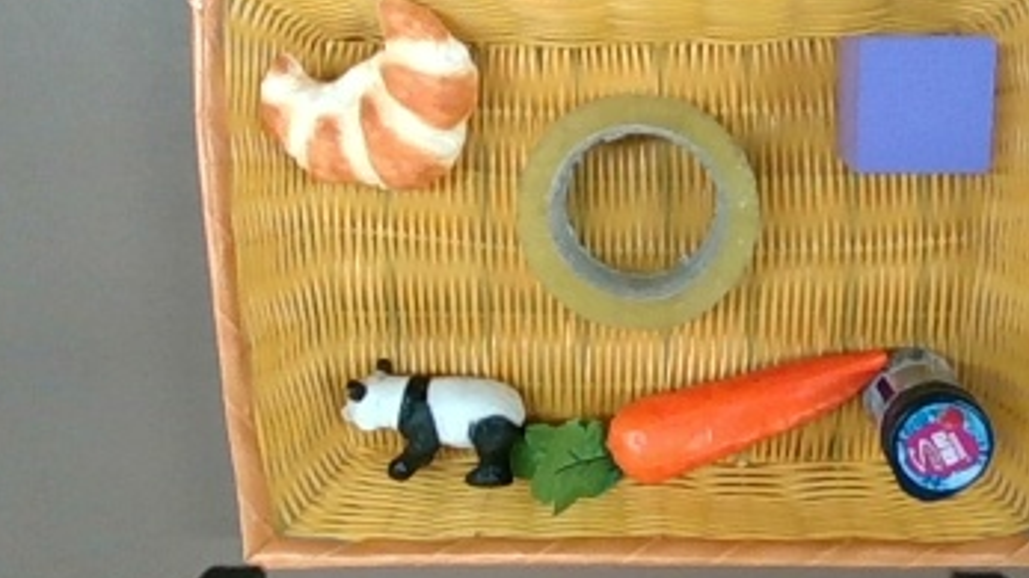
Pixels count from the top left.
Of the two objects the tape @ column 621, row 297 and the basket @ column 336, row 280, which is shorter lengthwise in real life?
(a) the basket (b) the tape
Answer: b
hey, in this photo is the tape @ column 621, row 297 on the left or right side of the basket @ column 336, row 280?
(a) left (b) right
Answer: b
which way does the tape @ column 621, row 297 need to move to get to the orange-and-white striped croissant-like toy @ column 384, row 125? left or right?
(a) right (b) left
Answer: b
To get to the orange-and-white striped croissant-like toy @ column 384, row 125, does the basket @ column 336, row 280 need to travel up or down in the frame?
(a) up (b) down
Answer: a
If the robot picked up the tape @ column 621, row 297, which way would it have to carry it in the image to reach the orange-and-white striped croissant-like toy @ column 384, row 125, down or up?
(a) up (b) down
Answer: a
